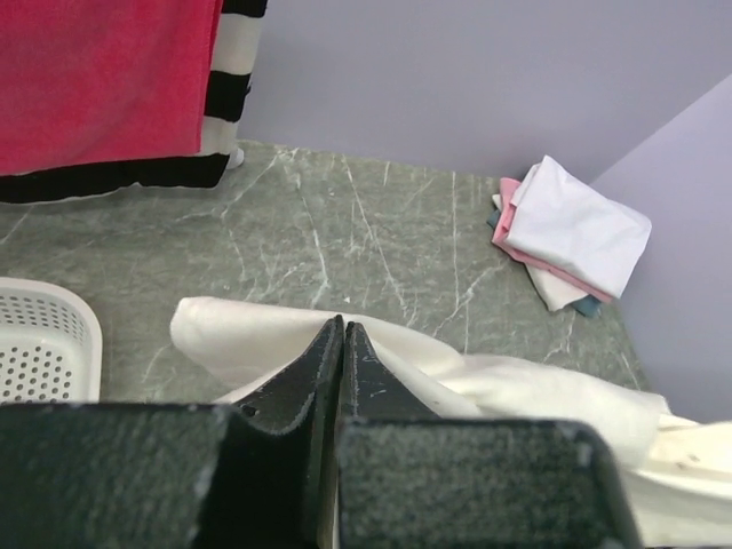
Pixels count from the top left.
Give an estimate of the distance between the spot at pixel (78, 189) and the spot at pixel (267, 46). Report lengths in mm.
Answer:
~307 millimetres
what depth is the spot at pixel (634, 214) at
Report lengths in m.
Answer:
Somewhere near 0.812 metres.
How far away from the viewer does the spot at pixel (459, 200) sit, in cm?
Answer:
It's about 87.5 centimetres away.
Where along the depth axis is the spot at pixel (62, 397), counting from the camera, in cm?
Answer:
The depth is 48.0 centimetres.
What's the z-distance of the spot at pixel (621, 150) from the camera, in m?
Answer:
I'd say 0.932 metres.
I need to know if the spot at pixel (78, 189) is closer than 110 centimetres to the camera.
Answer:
Yes.
